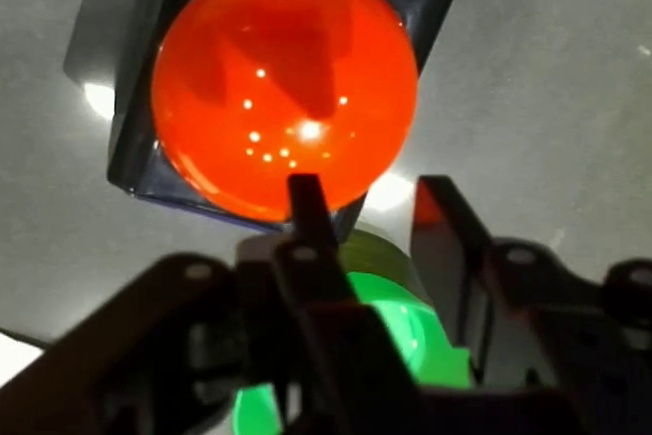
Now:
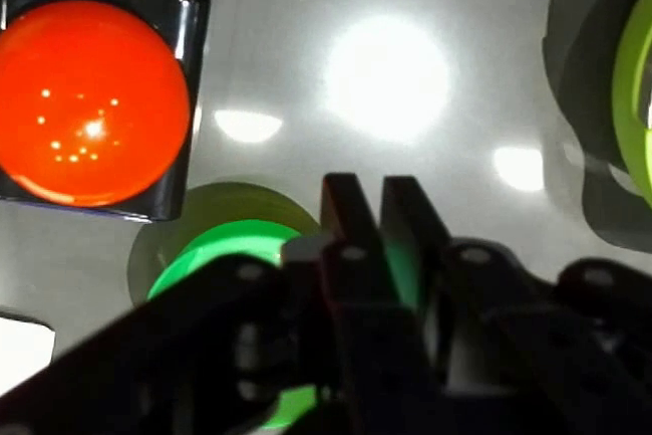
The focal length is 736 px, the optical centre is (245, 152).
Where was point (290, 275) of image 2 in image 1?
on the gripper
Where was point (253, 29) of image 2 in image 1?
hidden
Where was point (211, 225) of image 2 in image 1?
hidden
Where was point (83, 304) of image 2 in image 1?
hidden
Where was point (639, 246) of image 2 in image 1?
out of view
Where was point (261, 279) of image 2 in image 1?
on the gripper
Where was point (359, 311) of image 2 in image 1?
on the gripper
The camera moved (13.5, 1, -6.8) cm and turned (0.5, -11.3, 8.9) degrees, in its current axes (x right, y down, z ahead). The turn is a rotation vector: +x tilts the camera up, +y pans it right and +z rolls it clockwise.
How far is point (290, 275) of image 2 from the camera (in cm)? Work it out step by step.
In image 1: it moves with the camera, so can't triangulate
Estimated depth ≈ 12.9 cm
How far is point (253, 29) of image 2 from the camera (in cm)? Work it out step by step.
In image 1: hidden, so can't triangulate
Estimated depth ≈ 38.8 cm
